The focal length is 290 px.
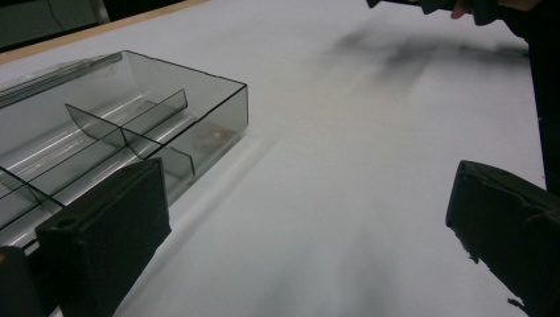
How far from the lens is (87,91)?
0.223 meters

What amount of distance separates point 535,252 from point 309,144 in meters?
0.166

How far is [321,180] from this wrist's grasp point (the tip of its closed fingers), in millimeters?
81

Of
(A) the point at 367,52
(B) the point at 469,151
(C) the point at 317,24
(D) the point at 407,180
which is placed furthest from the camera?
(C) the point at 317,24

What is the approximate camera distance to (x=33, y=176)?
188mm

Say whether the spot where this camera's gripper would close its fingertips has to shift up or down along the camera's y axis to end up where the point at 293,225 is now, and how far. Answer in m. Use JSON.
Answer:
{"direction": "down", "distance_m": 0.031}

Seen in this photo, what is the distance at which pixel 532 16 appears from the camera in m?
0.326

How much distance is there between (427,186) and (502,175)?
12.6cm

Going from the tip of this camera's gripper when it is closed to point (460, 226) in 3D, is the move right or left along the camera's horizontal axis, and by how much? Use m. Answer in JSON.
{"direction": "right", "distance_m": 0.041}

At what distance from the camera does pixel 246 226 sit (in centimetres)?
16.4

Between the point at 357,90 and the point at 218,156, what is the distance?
159 millimetres

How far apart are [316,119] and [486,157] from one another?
0.132 metres

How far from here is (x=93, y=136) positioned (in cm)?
21.2

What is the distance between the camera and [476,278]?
0.471 ft

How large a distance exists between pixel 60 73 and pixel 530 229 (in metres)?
0.267

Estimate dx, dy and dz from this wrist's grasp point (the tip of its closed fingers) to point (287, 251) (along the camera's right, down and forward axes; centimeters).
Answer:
(-0.6, 4.2, 3.9)

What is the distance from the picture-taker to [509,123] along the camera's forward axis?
247mm

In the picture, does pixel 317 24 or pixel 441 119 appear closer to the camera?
pixel 441 119

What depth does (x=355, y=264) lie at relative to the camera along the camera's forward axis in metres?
0.148

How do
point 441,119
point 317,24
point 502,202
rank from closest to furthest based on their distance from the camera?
point 502,202, point 441,119, point 317,24

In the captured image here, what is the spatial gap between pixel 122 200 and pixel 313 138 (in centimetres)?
17.3

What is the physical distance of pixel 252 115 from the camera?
0.248 meters

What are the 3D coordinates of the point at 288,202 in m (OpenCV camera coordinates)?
(0.005, 0.027, 0.177)

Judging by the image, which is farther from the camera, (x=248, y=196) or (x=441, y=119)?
(x=441, y=119)

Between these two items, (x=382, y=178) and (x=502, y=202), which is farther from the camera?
(x=382, y=178)

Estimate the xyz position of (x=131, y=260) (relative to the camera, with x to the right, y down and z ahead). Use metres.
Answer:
(-0.038, 0.026, 0.072)

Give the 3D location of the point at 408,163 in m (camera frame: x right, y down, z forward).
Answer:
(0.093, 0.003, 0.206)
